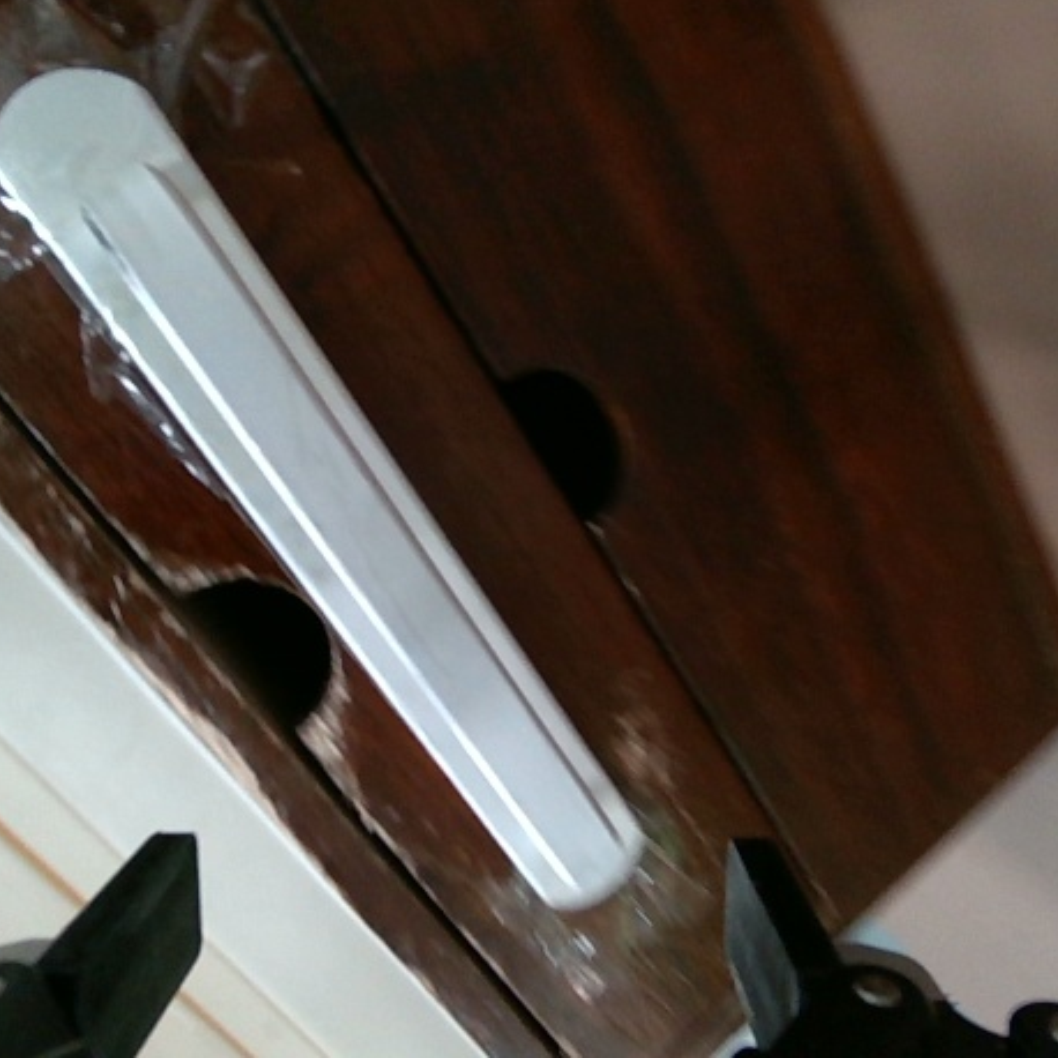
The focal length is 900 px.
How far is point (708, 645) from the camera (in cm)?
24.2
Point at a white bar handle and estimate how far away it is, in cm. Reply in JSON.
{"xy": [313, 481], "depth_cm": 18.0}
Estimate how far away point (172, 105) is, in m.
0.166
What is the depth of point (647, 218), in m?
0.209
